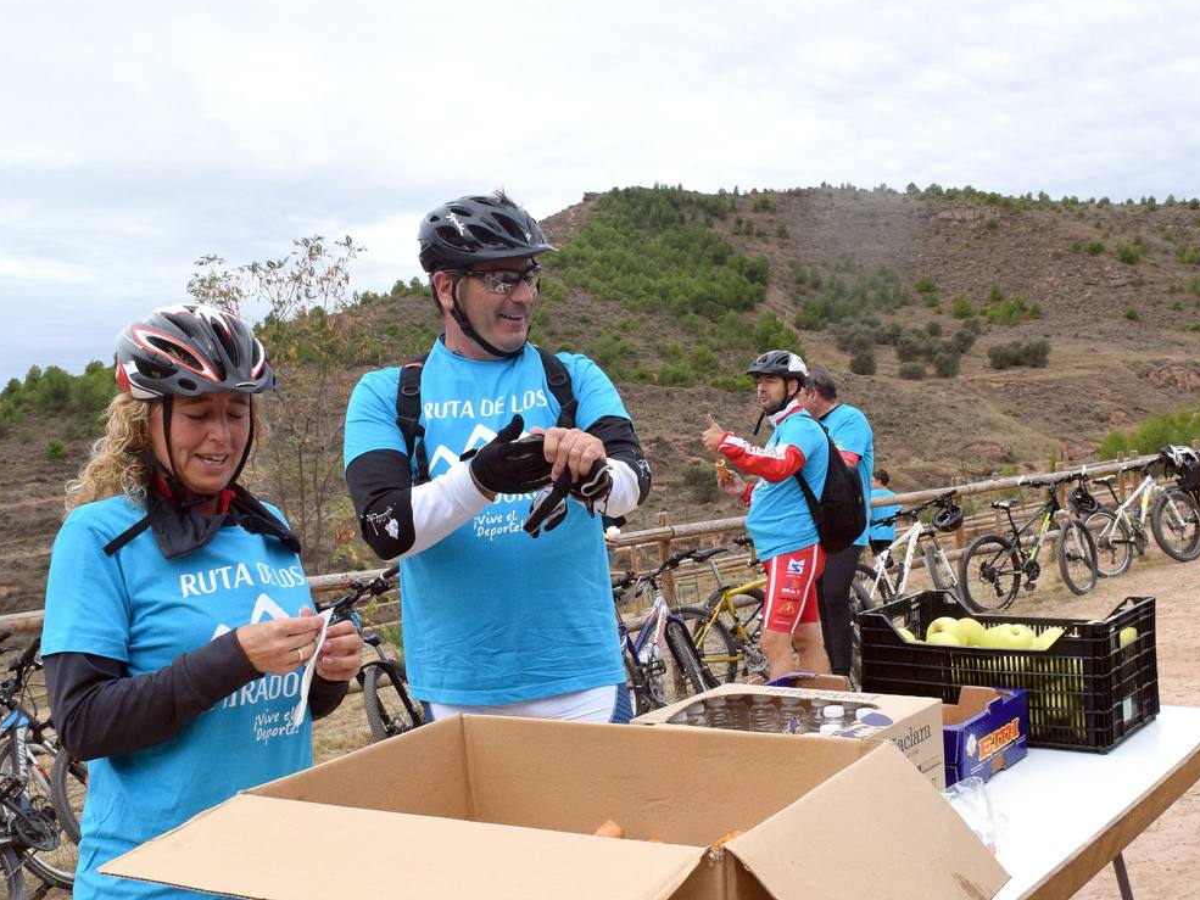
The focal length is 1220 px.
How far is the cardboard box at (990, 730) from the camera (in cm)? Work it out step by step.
Endpoints: (985, 687), (985, 782)
Physical span: about 19.6 cm
Span in the image = 782 - 687 = 95 px
Distance from the camera = focal length * physical span / span in the image = 1220 * 19.6 / 95 = 251.7 cm
